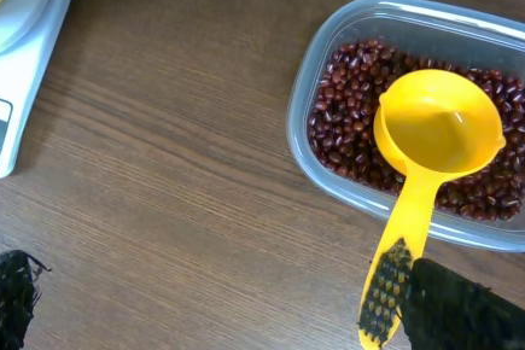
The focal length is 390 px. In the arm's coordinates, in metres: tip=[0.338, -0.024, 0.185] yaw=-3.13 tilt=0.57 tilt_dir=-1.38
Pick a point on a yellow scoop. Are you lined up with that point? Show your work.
Yellow scoop: at (438, 122)
Spot straight below the gripper: (254, 216)
Error right in the picture ≈ 0.114 m
Error up in the picture ≈ 0.061 m
Picture right, in the arm's axes = (cos(yaw), sin(yaw)) = (cos(-3.13), sin(-3.13)) = (-1.000, -0.012)
Picture up, in the arm's axes = (-sin(yaw), cos(yaw)) = (0.012, -1.000)
Move = error right · picture right + error up · picture up = 0.114 · (-1.000, -0.012) + 0.061 · (0.012, -1.000) = (-0.113, -0.062) m
Goal = tip + move = (0.338, -0.024) + (-0.113, -0.062) = (0.225, -0.086) m
Distance to move = √((-0.113)² + (-0.062)²) = 0.129 m
Lined up (within 0.02 m)? 0.129 ≥ 0.02, so no
